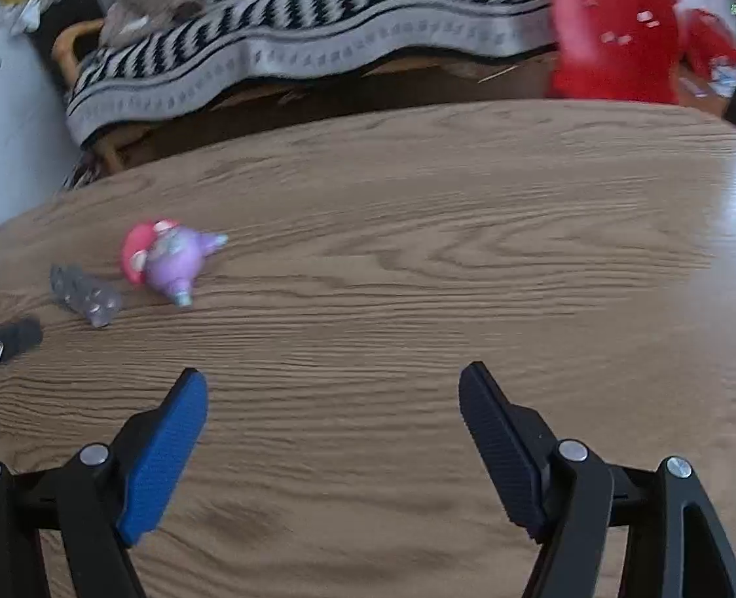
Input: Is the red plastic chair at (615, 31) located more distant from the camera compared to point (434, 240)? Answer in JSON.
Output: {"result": true}
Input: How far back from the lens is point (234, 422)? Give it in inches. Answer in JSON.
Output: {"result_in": 8.6}
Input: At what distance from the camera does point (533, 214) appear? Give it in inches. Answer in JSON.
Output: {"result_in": 10.9}
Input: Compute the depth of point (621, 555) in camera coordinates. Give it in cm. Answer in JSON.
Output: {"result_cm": 13.9}
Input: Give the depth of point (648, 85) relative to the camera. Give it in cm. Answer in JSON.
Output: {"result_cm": 66.1}
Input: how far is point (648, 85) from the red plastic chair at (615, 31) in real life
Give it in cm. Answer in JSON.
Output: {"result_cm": 14.6}
